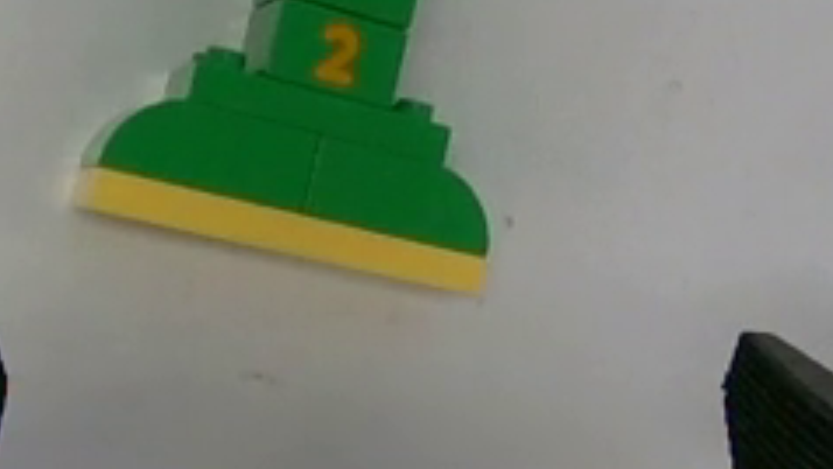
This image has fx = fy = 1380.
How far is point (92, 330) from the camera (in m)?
0.326
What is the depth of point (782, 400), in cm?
12.7
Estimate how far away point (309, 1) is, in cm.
31.3
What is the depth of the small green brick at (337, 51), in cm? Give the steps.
Actual size ~ 3.7 cm
Edges: (248, 28), (401, 68)
Size in the image = sqrt((401 - 248)**2 + (68 - 28)**2) = 158 px
Depth = focal length * actual size / size in the image = 1380 * 3.7 / 158 = 32.3 cm
